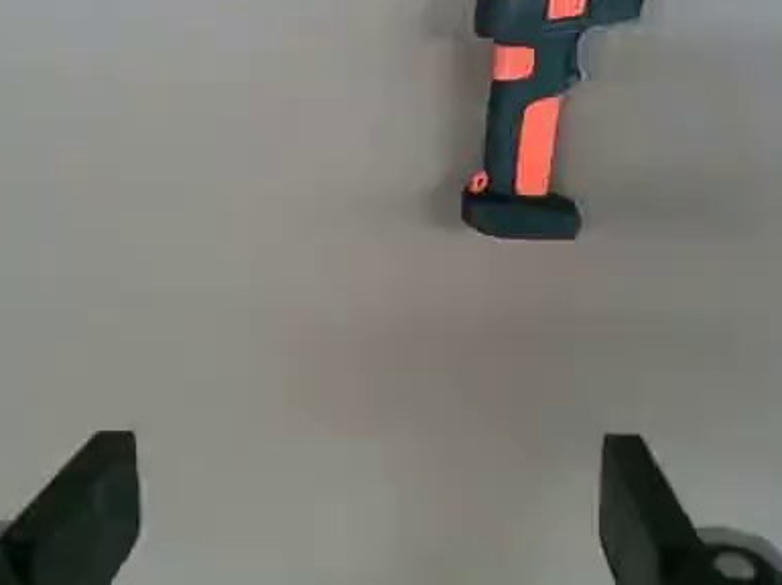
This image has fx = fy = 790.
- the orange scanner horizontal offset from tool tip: 8.4 centimeters to the right
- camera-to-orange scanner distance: 49.0 centimeters
